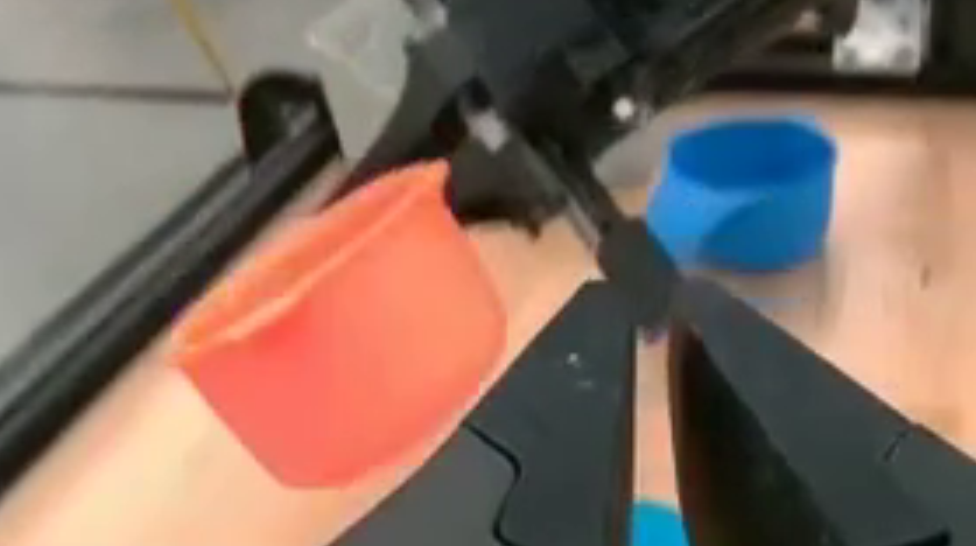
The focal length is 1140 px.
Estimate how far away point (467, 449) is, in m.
0.072
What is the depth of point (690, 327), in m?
0.096
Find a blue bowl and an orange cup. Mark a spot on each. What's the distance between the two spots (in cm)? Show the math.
Blue bowl: pixel (739, 197), depth: about 48.9 cm
Orange cup: pixel (337, 341), depth: about 28.3 cm
Offset across the image: about 13.9 cm
Depth offset = 48.9 - 28.3 = 20.6 cm
Distance = sqrt(offset across the image^2 + depth offset^2) = sqrt(13.9^2 + 20.6^2) = 24.9 cm
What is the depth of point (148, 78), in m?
3.224
